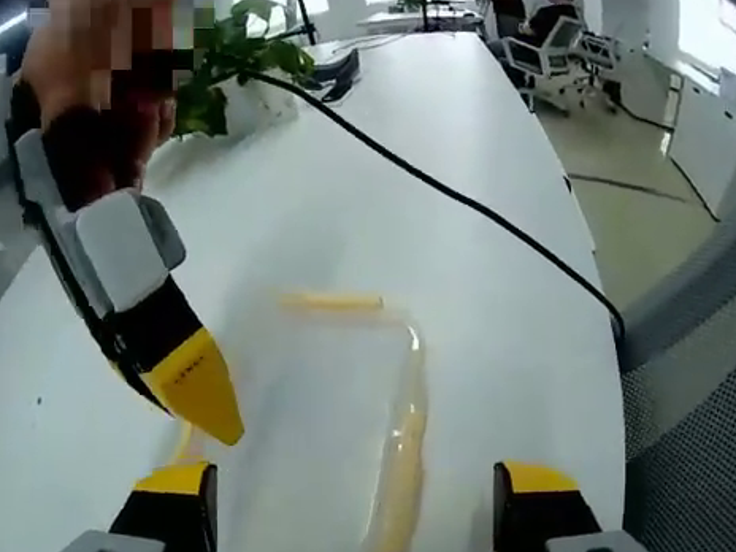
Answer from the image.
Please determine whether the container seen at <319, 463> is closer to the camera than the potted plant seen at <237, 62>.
yes

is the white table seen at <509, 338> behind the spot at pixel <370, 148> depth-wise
no

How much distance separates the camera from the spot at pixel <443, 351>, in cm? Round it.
23 cm

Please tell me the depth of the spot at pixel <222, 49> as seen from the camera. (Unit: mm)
440 mm

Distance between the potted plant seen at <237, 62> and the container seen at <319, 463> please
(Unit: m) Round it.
0.61 m

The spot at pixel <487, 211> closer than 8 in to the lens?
no

